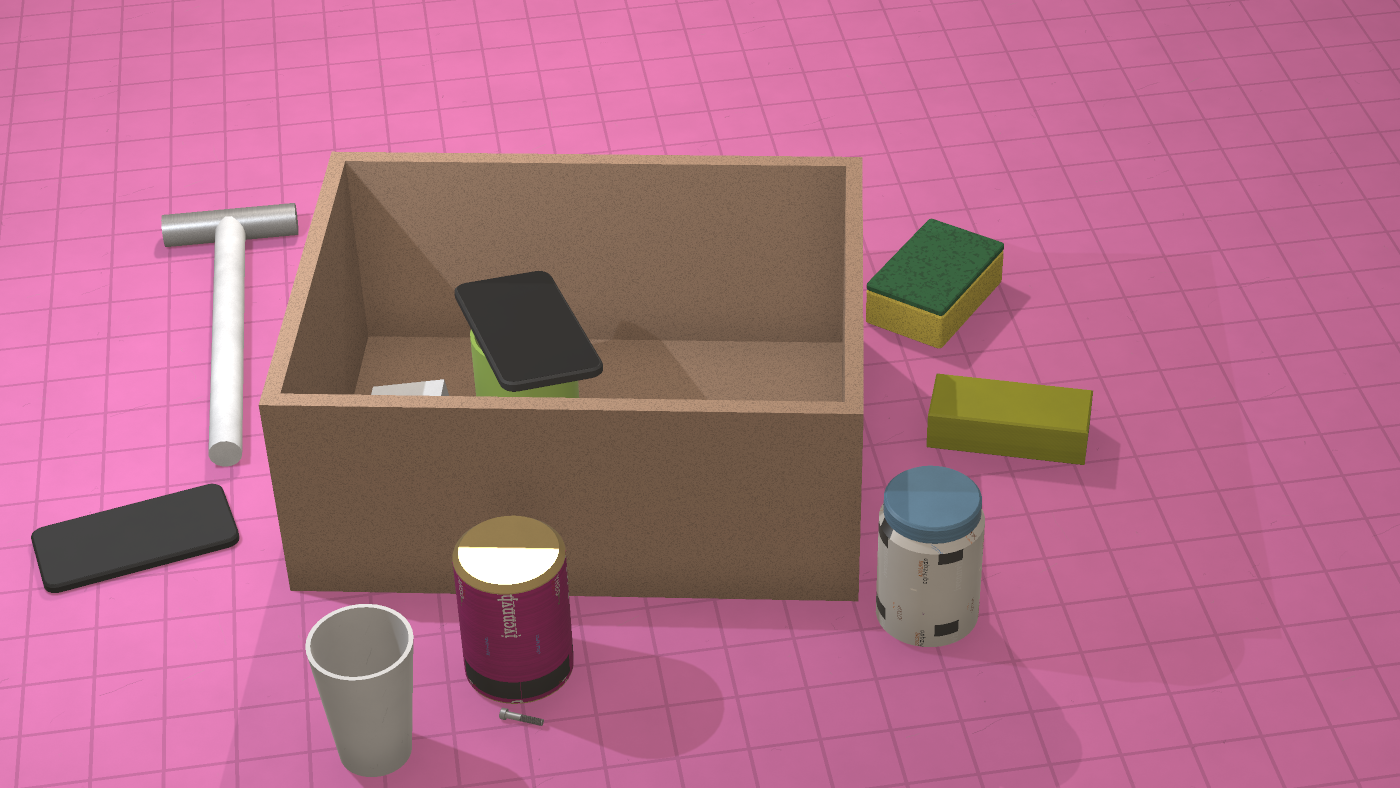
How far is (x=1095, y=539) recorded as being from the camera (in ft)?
5.869

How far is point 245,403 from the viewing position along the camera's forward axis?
1.927m

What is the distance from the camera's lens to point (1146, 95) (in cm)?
223.8

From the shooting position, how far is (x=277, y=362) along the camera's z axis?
5.550 ft

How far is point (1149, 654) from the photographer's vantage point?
1699 mm

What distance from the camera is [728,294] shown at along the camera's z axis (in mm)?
1941

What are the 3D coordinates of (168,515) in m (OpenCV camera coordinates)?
(-0.386, 0.088, 1.816)

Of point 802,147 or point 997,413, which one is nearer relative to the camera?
point 997,413

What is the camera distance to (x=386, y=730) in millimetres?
1598

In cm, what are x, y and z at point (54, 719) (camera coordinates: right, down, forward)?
(-43.2, 21.8, 167.3)

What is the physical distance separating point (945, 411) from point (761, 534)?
215 millimetres

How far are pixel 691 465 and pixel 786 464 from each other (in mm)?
64

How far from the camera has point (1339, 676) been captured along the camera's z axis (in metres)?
1.680

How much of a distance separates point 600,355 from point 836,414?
364 mm

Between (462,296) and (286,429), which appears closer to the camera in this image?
(286,429)

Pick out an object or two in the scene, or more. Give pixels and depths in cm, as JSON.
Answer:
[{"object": "block", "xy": [1009, 419], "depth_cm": 184.2}, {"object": "sponge", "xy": [934, 283], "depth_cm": 196.3}]

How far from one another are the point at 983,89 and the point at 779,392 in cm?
47.1

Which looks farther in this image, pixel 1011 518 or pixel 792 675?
pixel 1011 518
